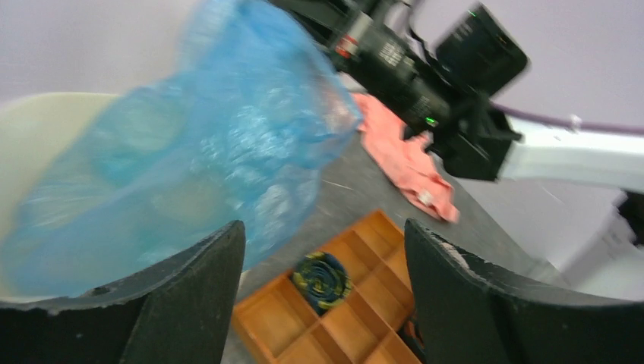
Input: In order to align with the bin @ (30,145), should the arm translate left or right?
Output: Left.
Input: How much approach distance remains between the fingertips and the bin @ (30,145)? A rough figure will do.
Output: 13 centimetres.
